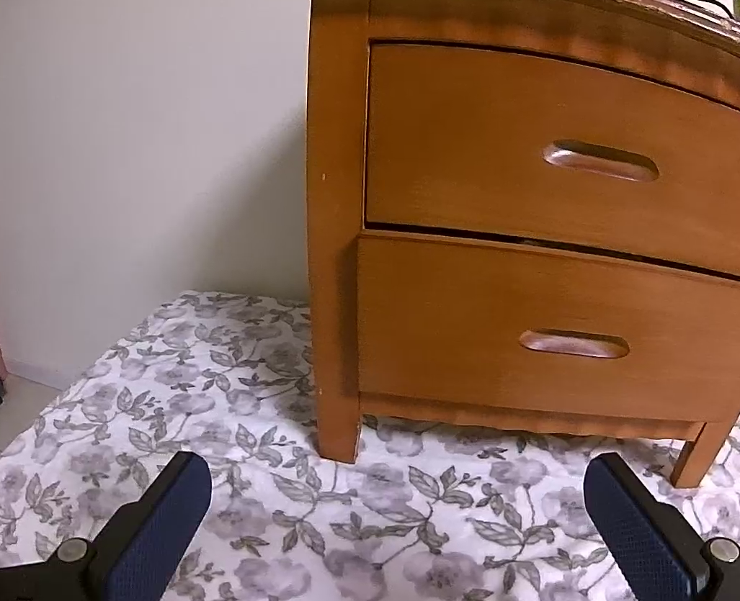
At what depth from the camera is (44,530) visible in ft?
0.89

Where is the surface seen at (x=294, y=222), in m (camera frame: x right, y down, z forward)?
(-0.142, -0.147, 0.813)

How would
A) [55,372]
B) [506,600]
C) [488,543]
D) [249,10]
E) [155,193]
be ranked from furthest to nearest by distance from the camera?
[55,372] > [155,193] > [249,10] > [488,543] > [506,600]

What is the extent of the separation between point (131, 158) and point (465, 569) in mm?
957

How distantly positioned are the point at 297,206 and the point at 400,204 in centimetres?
52.9

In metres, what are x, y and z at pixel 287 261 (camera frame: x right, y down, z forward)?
(-0.163, -0.077, 0.857)

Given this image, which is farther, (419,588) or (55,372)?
(55,372)

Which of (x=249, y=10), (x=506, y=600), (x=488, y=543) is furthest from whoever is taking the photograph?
(x=249, y=10)

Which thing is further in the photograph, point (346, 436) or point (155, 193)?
point (155, 193)

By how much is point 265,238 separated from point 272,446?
0.52 m

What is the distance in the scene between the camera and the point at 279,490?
1.142 feet

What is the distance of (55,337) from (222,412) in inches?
42.10

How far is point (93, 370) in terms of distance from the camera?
49.2 cm

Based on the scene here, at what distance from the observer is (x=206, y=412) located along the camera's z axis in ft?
1.43

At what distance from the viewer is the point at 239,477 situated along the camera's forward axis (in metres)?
0.36

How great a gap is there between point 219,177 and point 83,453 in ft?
1.95

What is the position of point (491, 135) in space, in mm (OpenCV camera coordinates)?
(79, -112, 274)

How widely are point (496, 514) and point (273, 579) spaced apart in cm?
18.6

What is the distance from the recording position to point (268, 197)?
0.81 metres

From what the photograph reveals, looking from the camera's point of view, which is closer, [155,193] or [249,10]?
[249,10]

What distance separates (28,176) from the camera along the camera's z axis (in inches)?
35.52

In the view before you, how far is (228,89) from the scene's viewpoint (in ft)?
2.41

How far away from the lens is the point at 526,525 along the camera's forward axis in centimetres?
31.0
